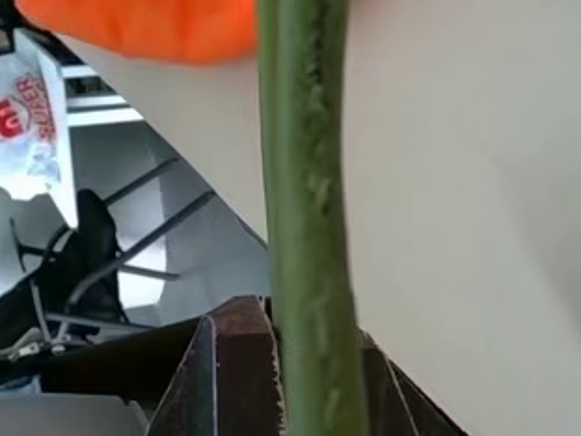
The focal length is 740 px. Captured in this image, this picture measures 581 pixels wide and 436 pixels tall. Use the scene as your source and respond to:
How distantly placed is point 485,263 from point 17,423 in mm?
236

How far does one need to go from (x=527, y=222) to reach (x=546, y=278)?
0.01 meters

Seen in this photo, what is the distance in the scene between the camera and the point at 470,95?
0.16 meters

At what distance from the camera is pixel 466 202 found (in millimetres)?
170

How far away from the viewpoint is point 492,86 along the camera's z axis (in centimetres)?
15.8

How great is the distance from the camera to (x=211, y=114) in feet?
1.07

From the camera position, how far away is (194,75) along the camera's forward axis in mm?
340

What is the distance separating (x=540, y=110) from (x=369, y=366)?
0.298ft

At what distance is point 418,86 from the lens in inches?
7.04

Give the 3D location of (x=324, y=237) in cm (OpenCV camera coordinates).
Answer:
(0.3, 0.2, 6.1)

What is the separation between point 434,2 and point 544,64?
0.04 m

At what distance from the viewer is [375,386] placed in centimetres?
7.2

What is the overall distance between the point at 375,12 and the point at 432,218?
54mm

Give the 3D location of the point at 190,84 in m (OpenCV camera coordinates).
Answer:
(-0.047, -0.062, 0.345)

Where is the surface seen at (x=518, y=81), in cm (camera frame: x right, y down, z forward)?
(4.5, -2.7, 15.1)

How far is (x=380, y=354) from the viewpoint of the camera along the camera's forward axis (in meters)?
0.08

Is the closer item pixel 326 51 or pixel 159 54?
pixel 326 51

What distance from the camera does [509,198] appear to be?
0.16 metres

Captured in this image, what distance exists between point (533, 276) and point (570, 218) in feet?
0.05
